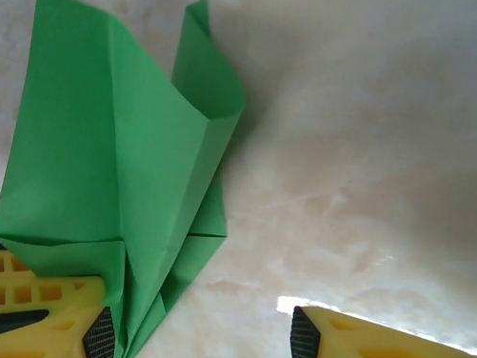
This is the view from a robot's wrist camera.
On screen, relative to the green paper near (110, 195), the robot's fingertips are lower.
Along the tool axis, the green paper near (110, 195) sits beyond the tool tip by 3 in.
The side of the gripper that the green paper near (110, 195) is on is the left.
